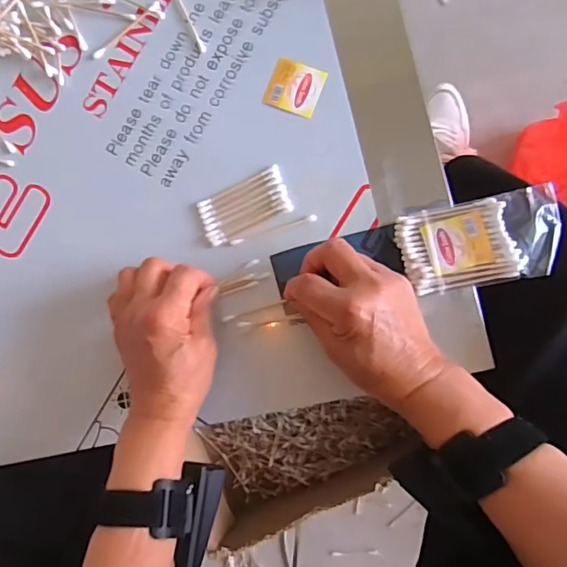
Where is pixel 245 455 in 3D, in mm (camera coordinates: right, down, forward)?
(-63, 280, 832)

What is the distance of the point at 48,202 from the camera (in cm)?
43.0

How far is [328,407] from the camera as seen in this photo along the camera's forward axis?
2.621 ft

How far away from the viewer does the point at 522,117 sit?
32.90 inches

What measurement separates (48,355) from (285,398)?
212 mm

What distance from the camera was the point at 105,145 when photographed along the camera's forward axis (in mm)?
423

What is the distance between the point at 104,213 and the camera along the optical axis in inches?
16.77

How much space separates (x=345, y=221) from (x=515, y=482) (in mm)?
211

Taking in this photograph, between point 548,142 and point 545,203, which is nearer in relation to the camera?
point 545,203

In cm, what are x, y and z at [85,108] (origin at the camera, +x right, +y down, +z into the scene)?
(-17.4, -15.4, 42.5)

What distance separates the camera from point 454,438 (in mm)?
328

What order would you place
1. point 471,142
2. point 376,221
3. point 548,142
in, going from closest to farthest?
point 376,221 < point 548,142 < point 471,142

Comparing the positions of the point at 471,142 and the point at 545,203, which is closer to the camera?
the point at 545,203

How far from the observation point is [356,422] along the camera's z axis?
79.2cm

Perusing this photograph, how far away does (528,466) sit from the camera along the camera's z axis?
0.304m

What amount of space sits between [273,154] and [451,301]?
0.601 ft

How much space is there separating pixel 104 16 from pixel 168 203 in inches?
6.98

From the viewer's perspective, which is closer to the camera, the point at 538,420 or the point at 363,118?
the point at 538,420

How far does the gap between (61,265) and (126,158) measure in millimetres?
111

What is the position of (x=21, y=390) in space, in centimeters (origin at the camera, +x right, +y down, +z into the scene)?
(-23.2, 9.4, 42.9)

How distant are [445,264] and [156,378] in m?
0.229

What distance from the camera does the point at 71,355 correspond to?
1.414ft

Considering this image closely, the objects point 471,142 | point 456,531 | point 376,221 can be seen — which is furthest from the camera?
point 471,142
